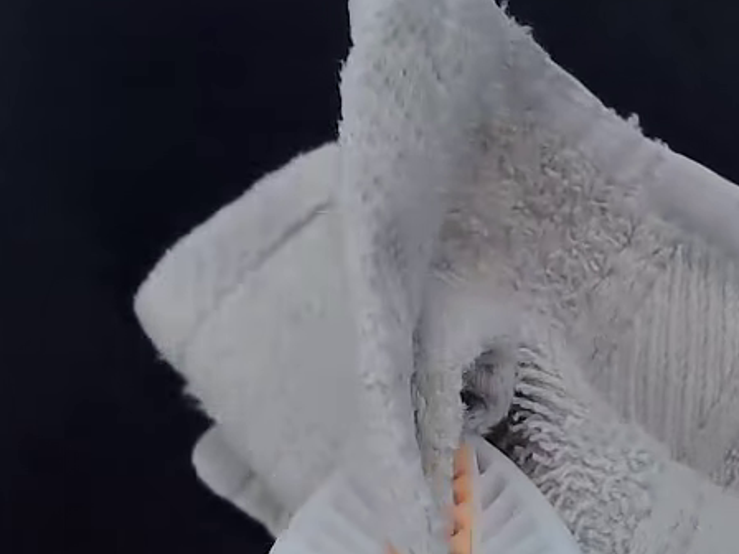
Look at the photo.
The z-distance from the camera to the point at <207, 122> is 0.271 meters.
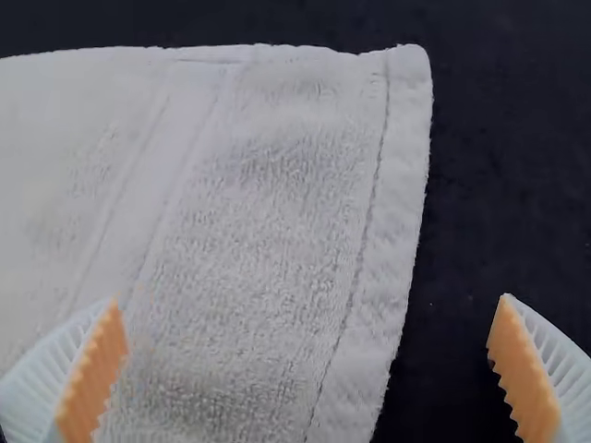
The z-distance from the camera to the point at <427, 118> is 0.155 meters.
